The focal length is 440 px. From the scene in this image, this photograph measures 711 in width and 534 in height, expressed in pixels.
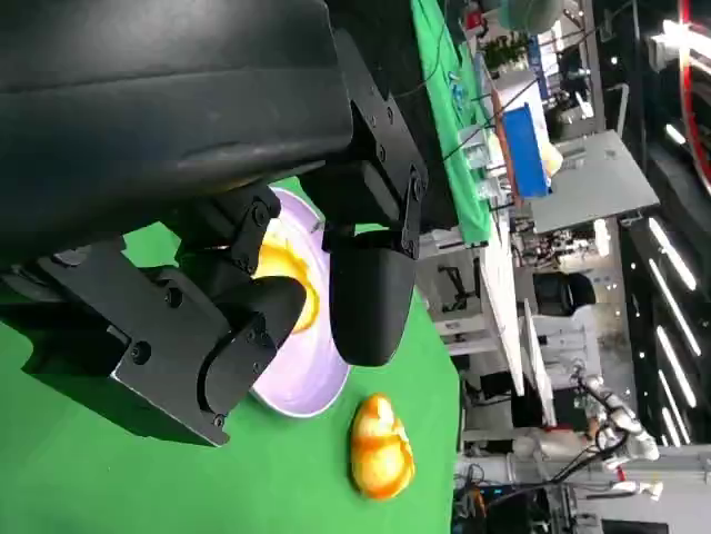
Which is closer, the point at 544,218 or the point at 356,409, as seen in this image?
the point at 356,409

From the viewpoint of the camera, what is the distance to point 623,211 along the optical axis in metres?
1.35

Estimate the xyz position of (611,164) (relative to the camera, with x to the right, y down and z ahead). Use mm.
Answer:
(882, -370, 1532)

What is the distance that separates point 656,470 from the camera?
2.45 metres

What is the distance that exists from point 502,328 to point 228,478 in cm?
124.0

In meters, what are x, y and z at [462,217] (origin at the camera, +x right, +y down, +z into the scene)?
(0.257, -0.130, 1.116)

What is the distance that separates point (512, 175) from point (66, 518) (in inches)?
44.41

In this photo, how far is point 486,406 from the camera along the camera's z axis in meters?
3.86

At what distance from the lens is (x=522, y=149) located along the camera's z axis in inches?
42.94

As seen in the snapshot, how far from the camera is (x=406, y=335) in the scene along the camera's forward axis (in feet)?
2.19

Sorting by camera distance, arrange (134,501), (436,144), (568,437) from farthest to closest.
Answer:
(568,437)
(436,144)
(134,501)

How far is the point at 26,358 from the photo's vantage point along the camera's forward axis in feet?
0.65

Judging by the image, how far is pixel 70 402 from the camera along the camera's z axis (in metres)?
0.21

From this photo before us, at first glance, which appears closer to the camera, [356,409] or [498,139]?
[356,409]

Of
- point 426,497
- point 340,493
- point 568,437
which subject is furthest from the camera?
point 568,437

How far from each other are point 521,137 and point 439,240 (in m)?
0.33

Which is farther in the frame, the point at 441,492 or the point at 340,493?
the point at 441,492

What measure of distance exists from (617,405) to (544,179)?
164.7cm

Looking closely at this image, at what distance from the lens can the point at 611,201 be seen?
1399 millimetres

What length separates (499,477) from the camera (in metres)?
2.65

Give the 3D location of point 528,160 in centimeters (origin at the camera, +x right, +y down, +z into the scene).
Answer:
(42.1, -27.3, 110.1)

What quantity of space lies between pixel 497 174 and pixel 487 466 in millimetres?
2197

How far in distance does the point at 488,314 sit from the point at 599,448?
5.381 ft
